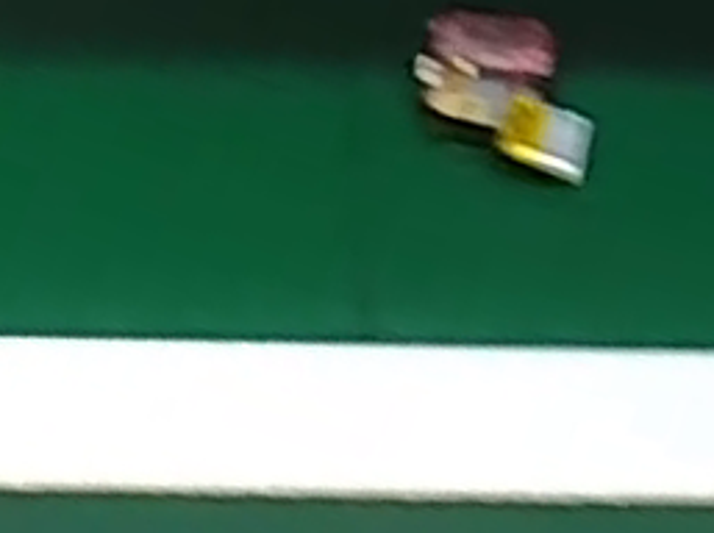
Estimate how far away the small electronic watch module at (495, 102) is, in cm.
48.7
